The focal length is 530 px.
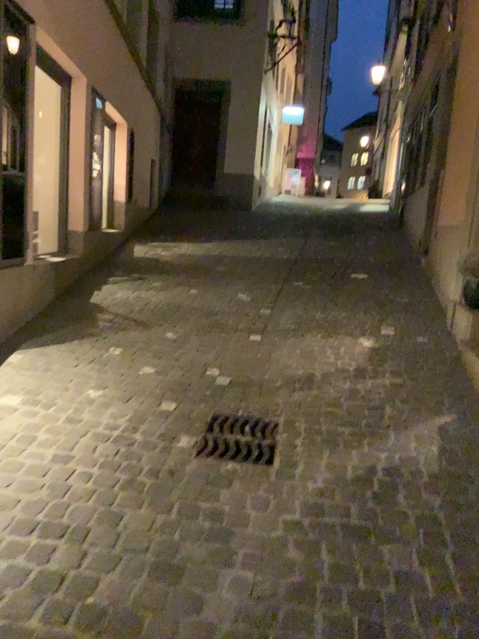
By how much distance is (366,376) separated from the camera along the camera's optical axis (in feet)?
11.1

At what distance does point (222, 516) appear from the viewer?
2.02m

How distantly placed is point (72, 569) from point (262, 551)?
2.07ft

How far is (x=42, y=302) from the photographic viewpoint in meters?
4.19

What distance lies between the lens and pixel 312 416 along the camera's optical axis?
9.48 ft

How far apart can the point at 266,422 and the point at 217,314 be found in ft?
5.95

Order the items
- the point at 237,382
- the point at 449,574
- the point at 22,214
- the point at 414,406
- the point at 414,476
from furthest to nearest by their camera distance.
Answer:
the point at 22,214 > the point at 237,382 > the point at 414,406 > the point at 414,476 > the point at 449,574

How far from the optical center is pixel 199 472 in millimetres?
2318

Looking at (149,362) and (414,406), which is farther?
(149,362)

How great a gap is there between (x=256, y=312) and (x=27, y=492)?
2831mm

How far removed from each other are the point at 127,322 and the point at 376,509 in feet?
8.57

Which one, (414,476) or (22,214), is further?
(22,214)

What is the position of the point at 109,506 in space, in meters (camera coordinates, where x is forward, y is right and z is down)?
(2.02, -0.49, 0.74)

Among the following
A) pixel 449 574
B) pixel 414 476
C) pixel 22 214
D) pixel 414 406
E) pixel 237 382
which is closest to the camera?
pixel 449 574

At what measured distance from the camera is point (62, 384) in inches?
120

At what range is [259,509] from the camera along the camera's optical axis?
2.08m

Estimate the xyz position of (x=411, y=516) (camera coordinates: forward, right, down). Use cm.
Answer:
(206, 67, 79)

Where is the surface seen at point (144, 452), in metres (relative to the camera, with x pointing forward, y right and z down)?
(2.43, -0.43, 0.64)

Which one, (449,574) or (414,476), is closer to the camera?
(449,574)

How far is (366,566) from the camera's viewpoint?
70.4 inches

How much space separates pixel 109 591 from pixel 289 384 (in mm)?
1862

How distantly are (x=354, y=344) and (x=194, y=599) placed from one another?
2.60 meters

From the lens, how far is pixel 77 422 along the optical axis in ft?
8.64
